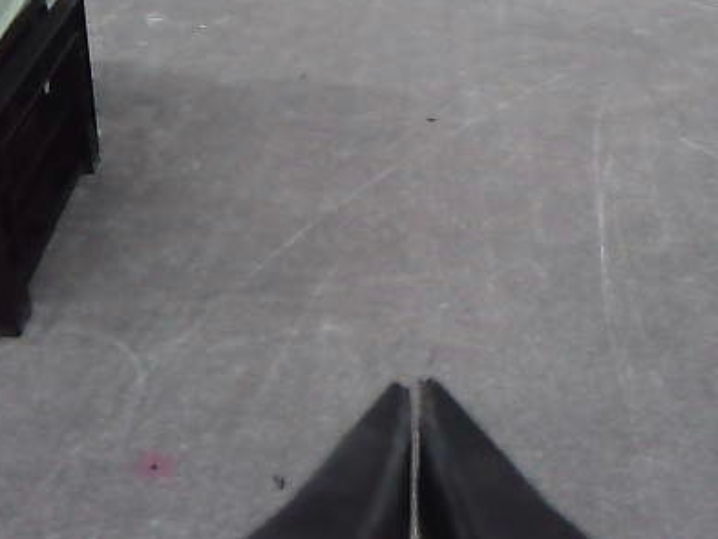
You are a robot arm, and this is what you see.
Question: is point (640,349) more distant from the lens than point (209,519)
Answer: Yes

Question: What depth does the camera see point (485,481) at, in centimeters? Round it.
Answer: 9 cm

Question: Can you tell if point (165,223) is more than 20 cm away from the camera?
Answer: Yes

